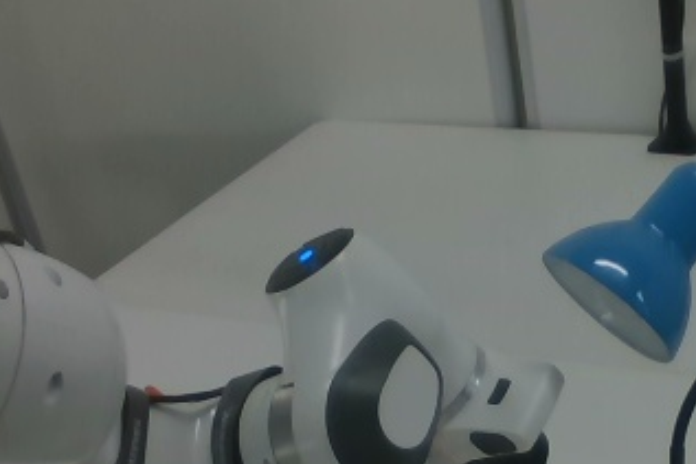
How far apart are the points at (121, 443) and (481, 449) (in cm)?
23.9
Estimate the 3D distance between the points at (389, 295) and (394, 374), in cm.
6.5
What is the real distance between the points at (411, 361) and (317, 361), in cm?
5.9
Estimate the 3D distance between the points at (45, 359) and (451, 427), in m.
0.330
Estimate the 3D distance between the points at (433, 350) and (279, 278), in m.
0.110
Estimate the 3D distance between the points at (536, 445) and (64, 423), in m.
0.396
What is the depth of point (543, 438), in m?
0.967
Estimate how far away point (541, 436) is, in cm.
96.5
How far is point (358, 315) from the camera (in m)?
0.828
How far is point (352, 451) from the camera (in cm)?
79.1
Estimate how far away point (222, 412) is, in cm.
84.5
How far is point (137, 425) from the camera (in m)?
0.798
